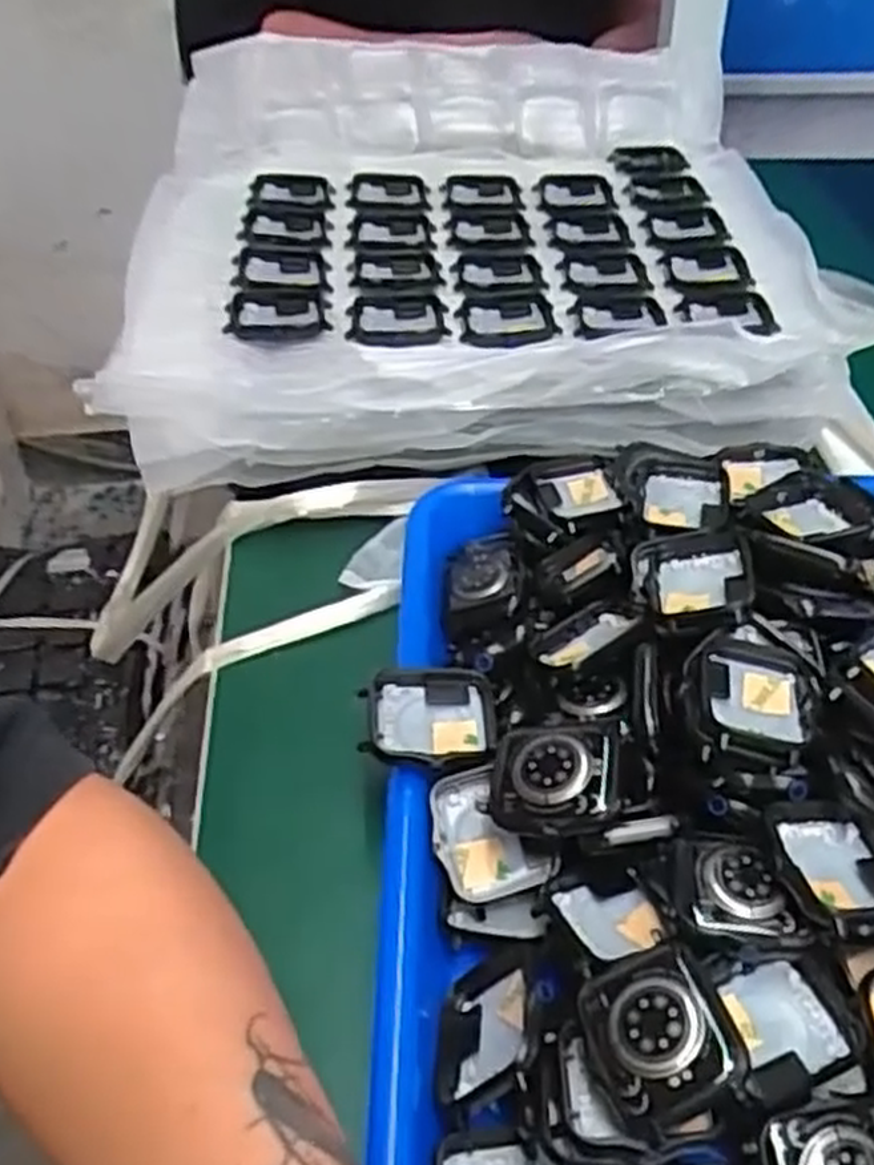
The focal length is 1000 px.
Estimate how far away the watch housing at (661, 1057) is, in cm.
26.7
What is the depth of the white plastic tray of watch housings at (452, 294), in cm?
58.3
